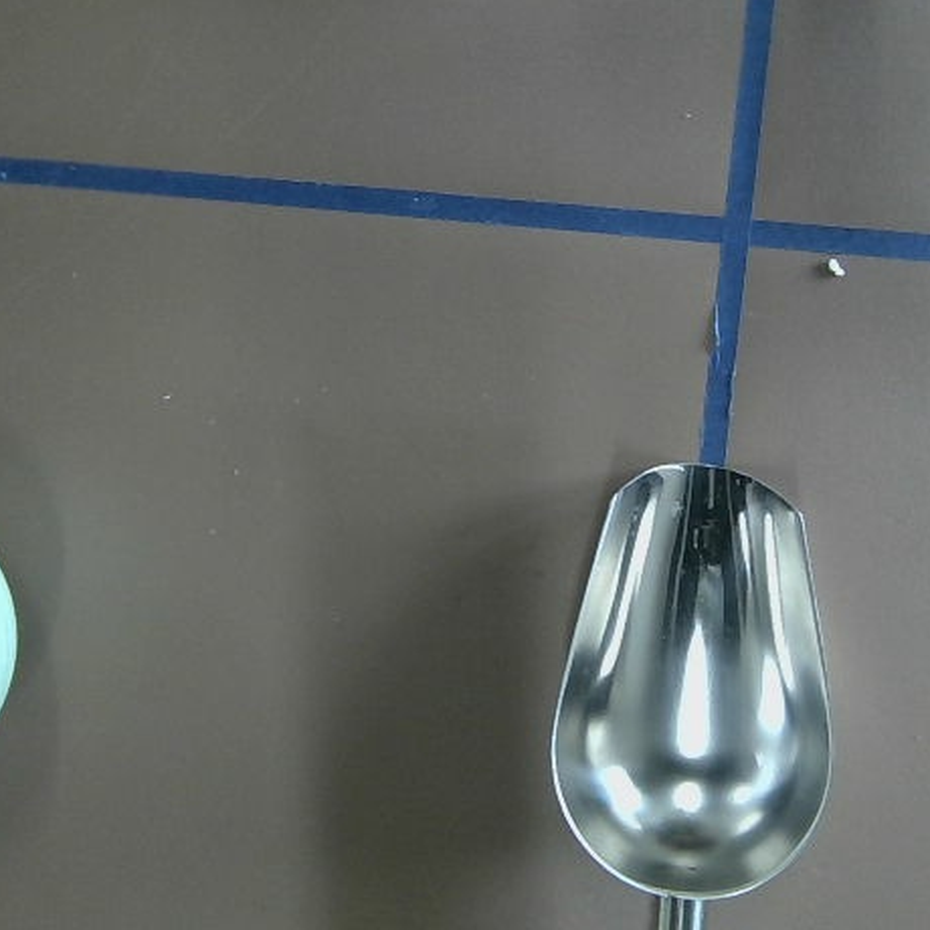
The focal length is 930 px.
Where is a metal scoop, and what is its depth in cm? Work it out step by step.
Location: (692, 718)
Opposite edges: (561, 697), (825, 697)
Size in the image = 825 - 561 = 264 px
Actual size: about 9.5 cm
Depth = focal length * actual size / size in the image = 930 * 9.5 / 264 = 33.5 cm
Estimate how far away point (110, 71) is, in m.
0.36
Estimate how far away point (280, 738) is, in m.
0.37
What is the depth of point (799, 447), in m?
0.36
